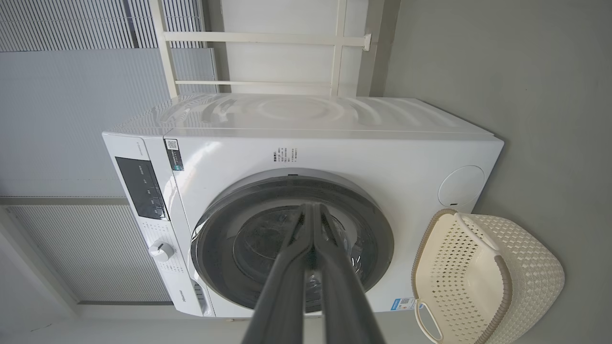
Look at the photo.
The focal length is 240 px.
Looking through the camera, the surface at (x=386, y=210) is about 20.5 inches away.
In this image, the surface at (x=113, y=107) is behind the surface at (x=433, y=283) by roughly 19.7 inches.
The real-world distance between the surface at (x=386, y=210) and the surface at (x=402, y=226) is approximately 2.7 inches.
